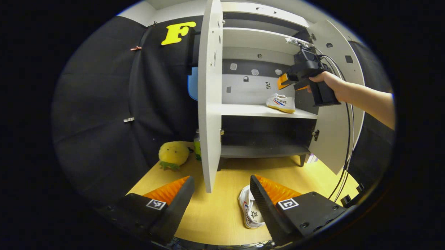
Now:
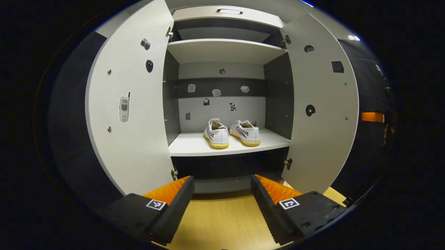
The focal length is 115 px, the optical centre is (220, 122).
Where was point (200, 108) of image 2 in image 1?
[240, 84]
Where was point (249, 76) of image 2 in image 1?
[282, 62]
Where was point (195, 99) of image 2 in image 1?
[236, 75]
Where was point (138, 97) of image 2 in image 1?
[216, 58]
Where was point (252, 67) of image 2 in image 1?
[284, 55]
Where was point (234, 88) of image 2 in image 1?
[270, 70]
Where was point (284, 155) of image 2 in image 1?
[312, 127]
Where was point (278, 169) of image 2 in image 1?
[305, 143]
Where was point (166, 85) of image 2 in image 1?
hidden
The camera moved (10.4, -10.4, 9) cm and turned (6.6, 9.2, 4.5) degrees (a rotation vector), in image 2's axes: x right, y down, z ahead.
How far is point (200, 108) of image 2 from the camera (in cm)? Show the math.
Same point in image 1: (240, 84)
Lens distortion: too large to triangulate
Depth ≈ 60.8 cm
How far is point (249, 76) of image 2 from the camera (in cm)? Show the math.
Same point in image 1: (282, 62)
Lens distortion: too large to triangulate
Depth ≈ 59.1 cm
